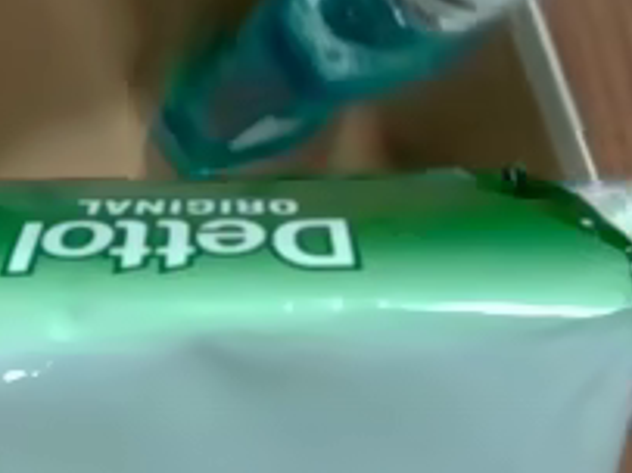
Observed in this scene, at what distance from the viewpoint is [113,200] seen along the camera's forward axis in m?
0.07

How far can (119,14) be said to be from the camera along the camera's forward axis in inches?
13.42

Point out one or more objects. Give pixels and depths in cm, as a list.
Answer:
- Dettol packet (163, 399): 5.6 cm
- mouthwash bottle (319, 26): 22.3 cm
- container (10, 26): 32.6 cm

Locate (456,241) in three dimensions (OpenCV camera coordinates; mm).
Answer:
(8, 0, 62)

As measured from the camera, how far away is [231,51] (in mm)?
265

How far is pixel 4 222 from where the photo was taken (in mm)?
66

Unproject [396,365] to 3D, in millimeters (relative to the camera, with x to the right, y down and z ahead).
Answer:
(4, 7, 56)

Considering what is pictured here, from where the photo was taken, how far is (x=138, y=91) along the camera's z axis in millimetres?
341

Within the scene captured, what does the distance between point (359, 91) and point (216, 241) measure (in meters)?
0.18

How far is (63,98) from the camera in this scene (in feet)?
1.09

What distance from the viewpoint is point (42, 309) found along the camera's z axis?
0.06 meters

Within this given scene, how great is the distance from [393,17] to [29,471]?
0.18 meters

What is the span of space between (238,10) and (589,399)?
12.38 inches

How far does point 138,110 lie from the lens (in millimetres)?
341
